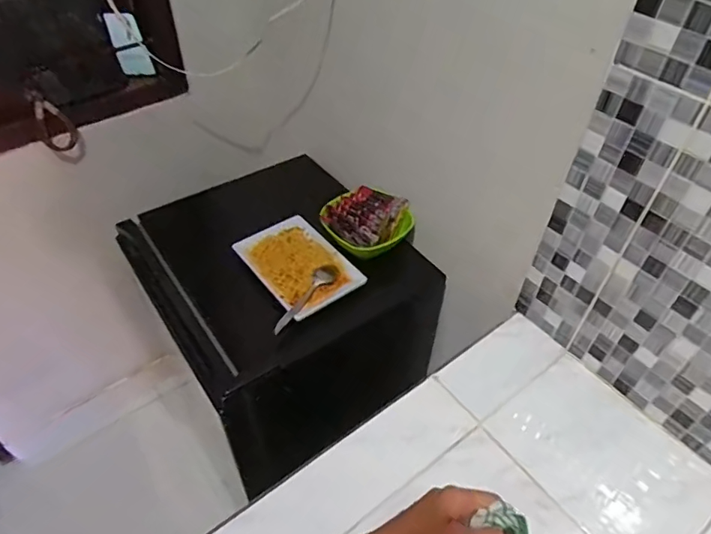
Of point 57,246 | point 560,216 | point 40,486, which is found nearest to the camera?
point 560,216

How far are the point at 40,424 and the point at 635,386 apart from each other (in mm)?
1475

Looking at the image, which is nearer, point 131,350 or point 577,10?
point 577,10

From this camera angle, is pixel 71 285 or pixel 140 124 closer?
pixel 140 124

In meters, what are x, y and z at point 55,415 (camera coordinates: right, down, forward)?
(-0.846, 0.417, 1.433)

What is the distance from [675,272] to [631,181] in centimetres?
11.5

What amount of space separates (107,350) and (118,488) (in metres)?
0.517

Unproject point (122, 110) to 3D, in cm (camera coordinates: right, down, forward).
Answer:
(-50.9, -34.2, 111.2)

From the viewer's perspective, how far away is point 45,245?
4.051 feet

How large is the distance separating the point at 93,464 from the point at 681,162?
172.5 centimetres

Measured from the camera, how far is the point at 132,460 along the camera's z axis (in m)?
1.670

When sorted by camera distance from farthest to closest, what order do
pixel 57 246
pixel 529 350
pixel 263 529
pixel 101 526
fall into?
pixel 101 526 → pixel 57 246 → pixel 529 350 → pixel 263 529

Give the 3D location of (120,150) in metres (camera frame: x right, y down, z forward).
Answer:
(-0.527, -0.261, 1.139)

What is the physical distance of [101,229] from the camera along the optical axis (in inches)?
51.51

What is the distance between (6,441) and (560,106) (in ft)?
5.346

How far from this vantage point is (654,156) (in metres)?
0.530

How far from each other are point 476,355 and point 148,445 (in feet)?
4.473

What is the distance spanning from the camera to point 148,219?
972mm

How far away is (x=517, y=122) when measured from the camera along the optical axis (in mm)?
1097

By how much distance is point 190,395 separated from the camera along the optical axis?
5.746 feet

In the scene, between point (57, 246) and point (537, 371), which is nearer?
point (537, 371)

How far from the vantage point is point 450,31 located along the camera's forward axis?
3.151 ft

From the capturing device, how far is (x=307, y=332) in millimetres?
797
